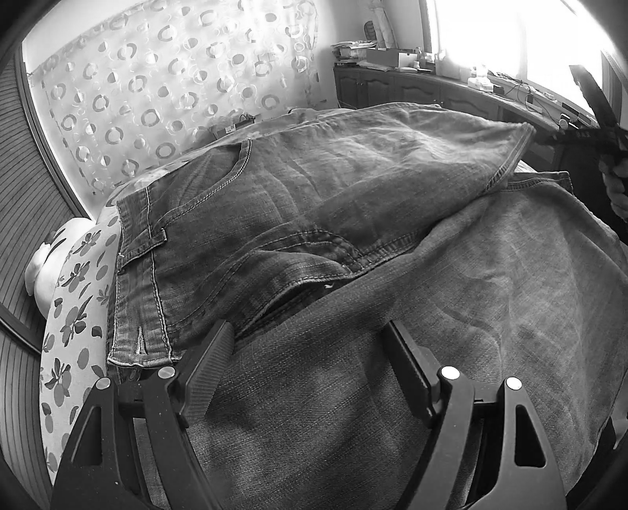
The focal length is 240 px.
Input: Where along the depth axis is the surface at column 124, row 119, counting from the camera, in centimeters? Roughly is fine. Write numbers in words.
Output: one hundred fourteen centimetres
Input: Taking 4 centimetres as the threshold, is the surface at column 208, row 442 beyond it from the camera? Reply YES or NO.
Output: YES
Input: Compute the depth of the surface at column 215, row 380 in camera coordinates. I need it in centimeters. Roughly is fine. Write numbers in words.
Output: eight centimetres
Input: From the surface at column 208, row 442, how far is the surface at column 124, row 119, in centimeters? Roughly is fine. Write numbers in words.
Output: two hundred two centimetres
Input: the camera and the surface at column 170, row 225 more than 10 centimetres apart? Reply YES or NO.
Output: YES
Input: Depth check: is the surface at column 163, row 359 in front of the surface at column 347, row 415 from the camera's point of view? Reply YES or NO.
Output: NO
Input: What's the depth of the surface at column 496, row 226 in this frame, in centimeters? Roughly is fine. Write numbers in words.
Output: fifteen centimetres
